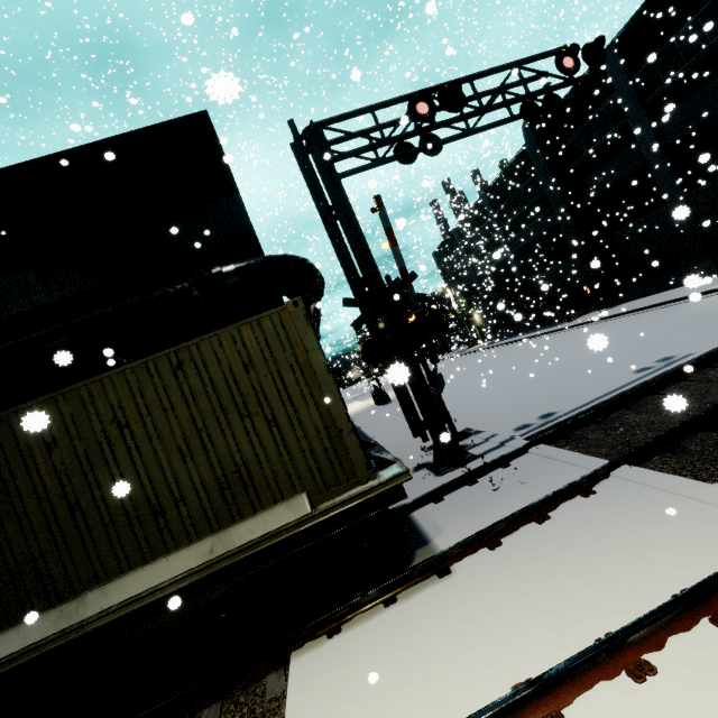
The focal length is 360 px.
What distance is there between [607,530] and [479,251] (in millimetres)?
41961

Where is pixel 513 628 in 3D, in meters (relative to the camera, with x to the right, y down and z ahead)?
(1.48, 2.59, 3.45)

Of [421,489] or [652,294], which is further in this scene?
[652,294]

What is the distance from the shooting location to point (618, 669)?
107 inches

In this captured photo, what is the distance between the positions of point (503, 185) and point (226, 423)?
37.5m

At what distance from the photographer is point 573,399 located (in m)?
10.4

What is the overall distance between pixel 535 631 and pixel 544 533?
5.13ft

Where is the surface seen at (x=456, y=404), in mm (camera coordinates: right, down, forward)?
(4557, 2134, 16859)

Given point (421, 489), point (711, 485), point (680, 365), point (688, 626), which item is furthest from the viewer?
point (680, 365)

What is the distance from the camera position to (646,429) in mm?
6473

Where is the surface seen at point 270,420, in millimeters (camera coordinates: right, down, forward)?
(-1159, 804, 4723)

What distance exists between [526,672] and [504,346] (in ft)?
116

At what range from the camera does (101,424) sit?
448cm

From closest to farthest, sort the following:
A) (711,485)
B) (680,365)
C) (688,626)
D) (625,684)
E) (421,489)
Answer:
(625,684)
(688,626)
(711,485)
(421,489)
(680,365)

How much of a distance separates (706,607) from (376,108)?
10.3 metres

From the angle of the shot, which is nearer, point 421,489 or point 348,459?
point 348,459

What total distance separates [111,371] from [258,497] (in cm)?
245

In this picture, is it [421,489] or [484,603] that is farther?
[421,489]

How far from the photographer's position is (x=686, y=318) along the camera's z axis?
14750 millimetres

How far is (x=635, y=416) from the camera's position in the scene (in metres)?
7.18

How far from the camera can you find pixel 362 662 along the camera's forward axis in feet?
12.5

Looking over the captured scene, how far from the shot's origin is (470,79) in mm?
9109

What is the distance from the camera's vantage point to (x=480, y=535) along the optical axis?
4918 mm
